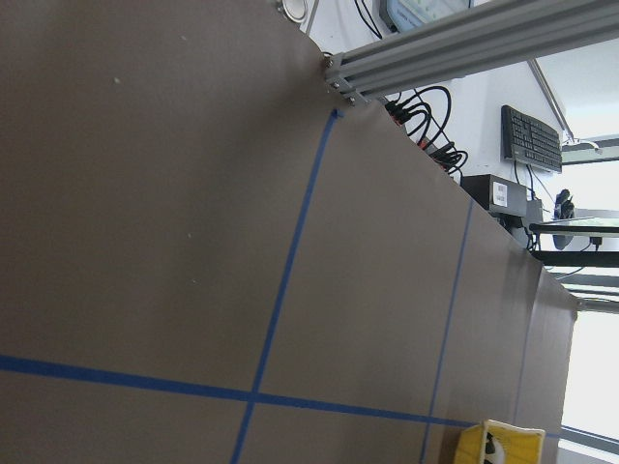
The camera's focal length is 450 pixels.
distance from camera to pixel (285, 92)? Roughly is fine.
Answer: approx. 49cm
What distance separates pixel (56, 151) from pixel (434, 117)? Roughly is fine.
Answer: approx. 73cm
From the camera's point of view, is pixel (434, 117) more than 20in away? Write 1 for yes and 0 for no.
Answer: 1
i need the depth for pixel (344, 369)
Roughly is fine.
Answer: approx. 57cm
